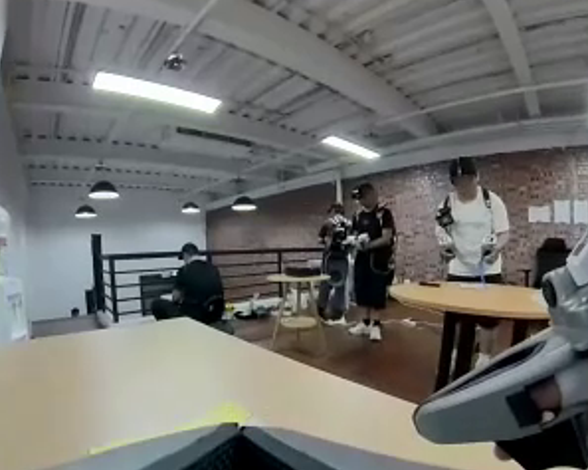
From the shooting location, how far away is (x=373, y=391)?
43.9cm

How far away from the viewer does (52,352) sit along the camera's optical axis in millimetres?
504

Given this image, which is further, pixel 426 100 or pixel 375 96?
pixel 426 100

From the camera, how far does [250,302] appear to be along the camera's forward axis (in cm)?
430.0

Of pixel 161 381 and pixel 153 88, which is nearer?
pixel 161 381

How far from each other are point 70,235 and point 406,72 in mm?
5620

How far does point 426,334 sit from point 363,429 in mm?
3483

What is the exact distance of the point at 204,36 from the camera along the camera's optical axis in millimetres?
2522

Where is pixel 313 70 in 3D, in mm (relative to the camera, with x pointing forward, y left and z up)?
(2738, -222, 1540)

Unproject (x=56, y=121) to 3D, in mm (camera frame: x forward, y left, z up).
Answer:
(3393, 3262, 1758)

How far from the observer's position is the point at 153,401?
0.361 metres

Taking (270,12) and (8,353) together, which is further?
(270,12)

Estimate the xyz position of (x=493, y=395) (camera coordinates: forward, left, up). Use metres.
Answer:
(0.129, -0.105, -0.076)

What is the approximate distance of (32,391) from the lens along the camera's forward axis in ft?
1.064

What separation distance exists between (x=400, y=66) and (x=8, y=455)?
13.187 ft

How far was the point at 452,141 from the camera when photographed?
4.575m

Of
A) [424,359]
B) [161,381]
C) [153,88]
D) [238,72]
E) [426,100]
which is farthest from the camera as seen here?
[426,100]

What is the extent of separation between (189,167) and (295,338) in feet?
11.181

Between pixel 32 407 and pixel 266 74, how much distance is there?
369.4 centimetres

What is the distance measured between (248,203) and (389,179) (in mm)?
2544

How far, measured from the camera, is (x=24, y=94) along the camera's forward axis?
7.682ft

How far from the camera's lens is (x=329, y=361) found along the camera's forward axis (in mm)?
2535

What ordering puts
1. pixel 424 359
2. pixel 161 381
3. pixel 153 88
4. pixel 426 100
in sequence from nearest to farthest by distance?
pixel 161 381 < pixel 153 88 < pixel 424 359 < pixel 426 100
